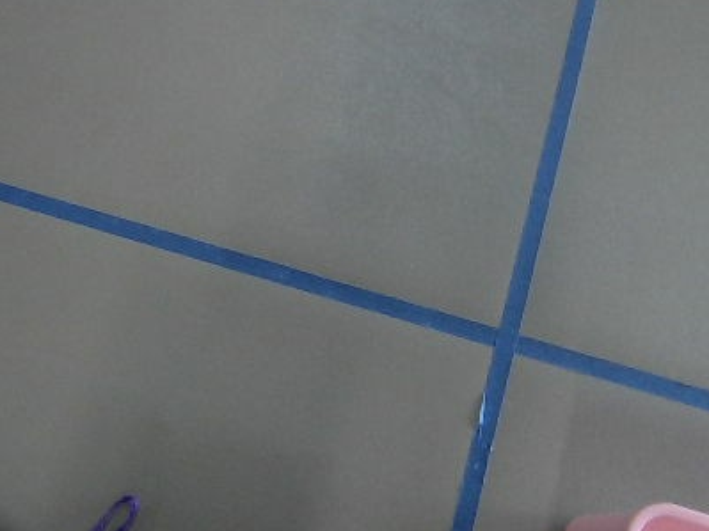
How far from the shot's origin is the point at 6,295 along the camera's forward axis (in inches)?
16.52

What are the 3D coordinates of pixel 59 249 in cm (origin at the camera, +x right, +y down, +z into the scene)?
(-15.7, -0.8, 42.7)

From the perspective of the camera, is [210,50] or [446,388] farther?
[210,50]

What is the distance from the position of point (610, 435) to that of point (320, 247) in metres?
0.173

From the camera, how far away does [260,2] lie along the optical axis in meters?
0.467

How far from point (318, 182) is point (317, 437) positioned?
0.135 m

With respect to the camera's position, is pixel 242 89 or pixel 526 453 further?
pixel 242 89

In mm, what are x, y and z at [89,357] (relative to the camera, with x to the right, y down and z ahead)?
(-136, 48, 416)

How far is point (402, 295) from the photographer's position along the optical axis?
17.09 inches

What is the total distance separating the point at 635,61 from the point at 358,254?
7.62 inches

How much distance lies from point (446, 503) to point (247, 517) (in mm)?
97

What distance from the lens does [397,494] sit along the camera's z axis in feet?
1.350

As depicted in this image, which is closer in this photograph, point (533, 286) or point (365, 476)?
point (365, 476)

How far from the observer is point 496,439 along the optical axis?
421 mm

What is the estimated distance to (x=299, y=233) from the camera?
0.438 meters

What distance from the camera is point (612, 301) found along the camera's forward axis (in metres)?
0.441

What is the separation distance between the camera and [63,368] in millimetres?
414

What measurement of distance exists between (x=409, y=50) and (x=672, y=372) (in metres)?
0.220

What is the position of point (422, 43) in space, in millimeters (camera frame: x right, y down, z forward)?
(38, -127, 468)

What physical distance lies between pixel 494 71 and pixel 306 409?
0.215m

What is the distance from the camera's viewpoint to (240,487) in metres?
0.407
